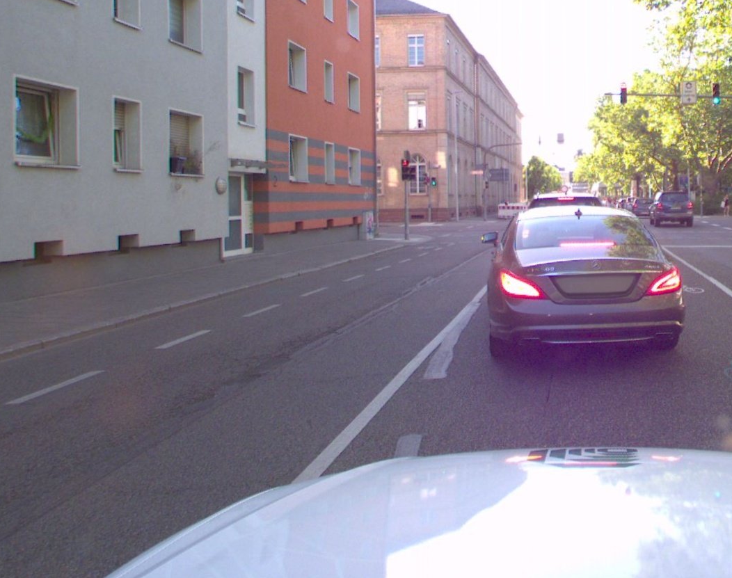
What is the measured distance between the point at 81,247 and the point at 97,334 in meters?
4.03

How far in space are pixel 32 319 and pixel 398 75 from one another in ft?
122

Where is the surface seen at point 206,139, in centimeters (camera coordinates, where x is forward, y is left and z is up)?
(1682, 340, 341)

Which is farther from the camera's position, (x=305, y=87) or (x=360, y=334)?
(x=305, y=87)

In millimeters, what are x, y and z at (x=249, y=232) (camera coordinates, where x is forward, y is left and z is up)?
(19872, 2855, 1558)

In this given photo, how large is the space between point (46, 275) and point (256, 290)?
311cm

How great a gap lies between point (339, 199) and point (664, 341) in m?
19.3

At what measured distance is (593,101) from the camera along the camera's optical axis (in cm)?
6541

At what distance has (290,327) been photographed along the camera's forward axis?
9.43m

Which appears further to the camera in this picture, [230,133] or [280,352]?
[230,133]

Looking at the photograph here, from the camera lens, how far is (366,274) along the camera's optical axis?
1535cm

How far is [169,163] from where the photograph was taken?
1564 centimetres

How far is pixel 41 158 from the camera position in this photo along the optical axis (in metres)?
13.1

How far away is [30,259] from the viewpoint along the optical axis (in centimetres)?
1285

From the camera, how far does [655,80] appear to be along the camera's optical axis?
156ft

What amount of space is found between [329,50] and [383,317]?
53.6 ft

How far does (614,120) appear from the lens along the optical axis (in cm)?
6468

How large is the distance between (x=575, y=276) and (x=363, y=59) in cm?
2295

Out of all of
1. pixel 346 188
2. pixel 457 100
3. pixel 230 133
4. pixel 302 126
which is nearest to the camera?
pixel 230 133

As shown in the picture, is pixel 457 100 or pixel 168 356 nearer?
pixel 168 356

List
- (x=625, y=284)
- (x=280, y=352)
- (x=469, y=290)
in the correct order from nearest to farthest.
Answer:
(x=625, y=284) < (x=280, y=352) < (x=469, y=290)

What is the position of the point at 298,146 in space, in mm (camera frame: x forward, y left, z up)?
(22127, 1909, 4387)

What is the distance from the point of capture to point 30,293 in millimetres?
12783
